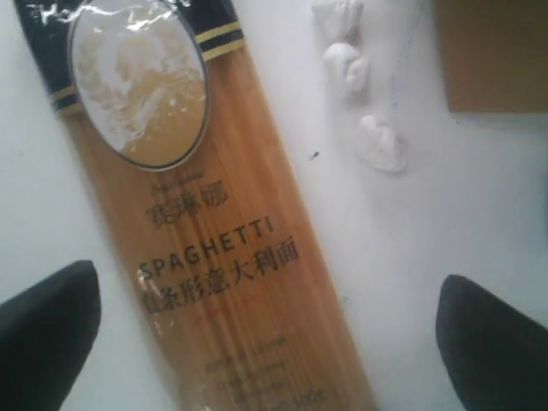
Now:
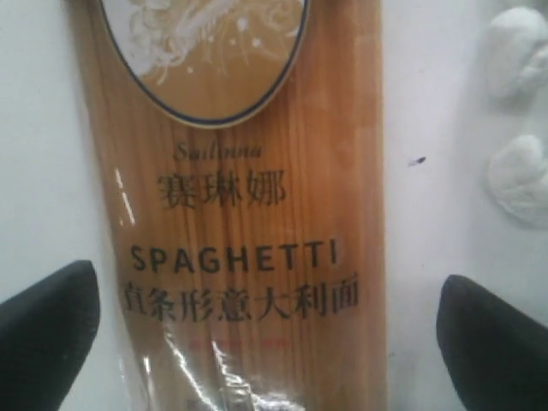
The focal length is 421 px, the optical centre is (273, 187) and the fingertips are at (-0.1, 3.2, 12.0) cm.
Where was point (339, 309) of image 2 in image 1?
[286, 262]
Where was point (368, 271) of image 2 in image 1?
[298, 231]
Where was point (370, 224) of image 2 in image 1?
[289, 199]
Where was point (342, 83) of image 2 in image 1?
[243, 118]
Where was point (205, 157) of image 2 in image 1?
[171, 188]
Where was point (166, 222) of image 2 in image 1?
[158, 239]
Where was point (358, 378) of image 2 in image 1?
[315, 306]
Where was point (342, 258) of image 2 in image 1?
[276, 226]
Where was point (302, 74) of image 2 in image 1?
[216, 120]
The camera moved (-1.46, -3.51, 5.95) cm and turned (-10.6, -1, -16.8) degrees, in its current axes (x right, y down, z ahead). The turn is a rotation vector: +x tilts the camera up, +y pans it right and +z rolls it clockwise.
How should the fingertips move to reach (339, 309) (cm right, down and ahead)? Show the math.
Match in image 1: (286, 262)
Lens distortion: small
Without the rotation = (286, 262) rotated by (10.6, 1, 16.8) degrees = (282, 186)
Parallax in y = 186 - 309 = -123 px
Pixels from centre = 186 - 187 = -1 px
Depth = (focal length * move down - pixels from centre * move ahead) / parallax = (421 * (-3.51) - (-1) * 5.95) / (-123) = (-1477.71 - (-5.95)) / (-123) = -1471.76 / (-123) = 12.0 cm
Right of the camera = (x - centre x) * depth / focal length = (339 - 273) * 12.0 / 421 = 1.9 cm
Down from the camera = (y - centre y) * depth / focal length = (309 - 187) * 12.0 / 421 = 3.5 cm
From the fingertips = (right, down, depth) - fingertips = (1.9, 3.5, 12.0) - (-0.1, 3.2, 12.0) = (2.0, 0.3, 0.0) cm
Between the fingers? yes
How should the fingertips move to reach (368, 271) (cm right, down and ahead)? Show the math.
Match in image 1: (298, 231)
Lens distortion: small
Without the rotation = (298, 231) rotated by (10.6, 1, 16.8) degrees = (303, 160)
Parallax in y = 160 - 271 = -111 px
Pixels from centre = 160 - 187 = -27 px
Depth = (focal length * move down - pixels from centre * move ahead) / parallax = (421 * (-3.51) - (-27) * 5.95) / (-111) = (-1477.71 - (-160.65)) / (-111) = -1317.06 / (-111) = 11.9 cm
Right of the camera = (x - centre x) * depth / focal length = (368 - 273) * 11.9 / 421 = 2.7 cm
Down from the camera = (y - centre y) * depth / focal length = (271 - 187) * 11.9 / 421 = 2.4 cm
From the fingertips = (right, down, depth) - fingertips = (2.7, 2.4, 11.9) - (-0.1, 3.2, 12.0) = (2.8, -0.8, -0.1) cm
Between the fingers? maybe
